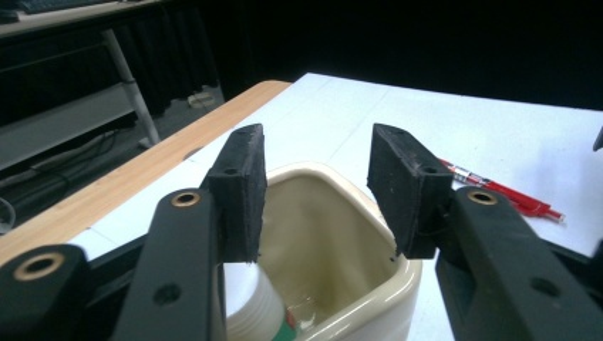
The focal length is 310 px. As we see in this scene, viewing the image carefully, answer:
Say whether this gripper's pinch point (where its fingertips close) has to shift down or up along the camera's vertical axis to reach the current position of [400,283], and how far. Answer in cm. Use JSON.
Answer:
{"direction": "down", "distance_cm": 4.0}

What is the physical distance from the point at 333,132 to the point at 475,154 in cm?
15.8

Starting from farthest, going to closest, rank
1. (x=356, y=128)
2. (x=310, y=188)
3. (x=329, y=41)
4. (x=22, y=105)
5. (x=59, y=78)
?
(x=59, y=78) → (x=22, y=105) → (x=329, y=41) → (x=356, y=128) → (x=310, y=188)

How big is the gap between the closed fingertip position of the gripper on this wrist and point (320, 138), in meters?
0.27

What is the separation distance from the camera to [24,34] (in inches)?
29.75

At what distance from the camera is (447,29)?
0.81m

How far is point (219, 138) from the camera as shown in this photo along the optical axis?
1.288ft

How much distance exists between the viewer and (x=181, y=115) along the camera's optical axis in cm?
204.4

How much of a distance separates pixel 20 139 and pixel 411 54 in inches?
59.52

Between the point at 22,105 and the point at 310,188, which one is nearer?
the point at 310,188

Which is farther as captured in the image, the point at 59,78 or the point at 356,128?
the point at 59,78

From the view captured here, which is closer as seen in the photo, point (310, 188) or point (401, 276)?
point (401, 276)

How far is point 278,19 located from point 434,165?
1.20 metres

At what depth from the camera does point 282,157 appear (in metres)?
0.35

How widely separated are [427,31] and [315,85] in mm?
526

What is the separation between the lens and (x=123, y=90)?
1.53 meters

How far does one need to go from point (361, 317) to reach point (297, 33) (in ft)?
3.77

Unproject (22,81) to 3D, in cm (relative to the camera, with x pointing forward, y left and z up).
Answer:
(119.4, 108.9, 34.9)

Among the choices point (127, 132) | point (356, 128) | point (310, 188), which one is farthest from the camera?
point (127, 132)

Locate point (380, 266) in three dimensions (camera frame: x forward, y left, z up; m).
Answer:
(0.129, -0.033, -0.040)

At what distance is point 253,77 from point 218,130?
36.85 inches

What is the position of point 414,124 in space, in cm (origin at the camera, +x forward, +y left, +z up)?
(38.2, -13.9, 5.8)

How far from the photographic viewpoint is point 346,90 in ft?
1.57

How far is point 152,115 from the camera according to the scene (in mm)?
1977

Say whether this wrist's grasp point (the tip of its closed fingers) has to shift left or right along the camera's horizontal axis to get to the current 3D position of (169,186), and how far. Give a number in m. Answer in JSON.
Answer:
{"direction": "left", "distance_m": 0.141}

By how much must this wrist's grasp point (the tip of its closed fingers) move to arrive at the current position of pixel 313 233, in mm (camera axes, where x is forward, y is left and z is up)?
(62, -2, -39)

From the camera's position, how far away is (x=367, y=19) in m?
0.92
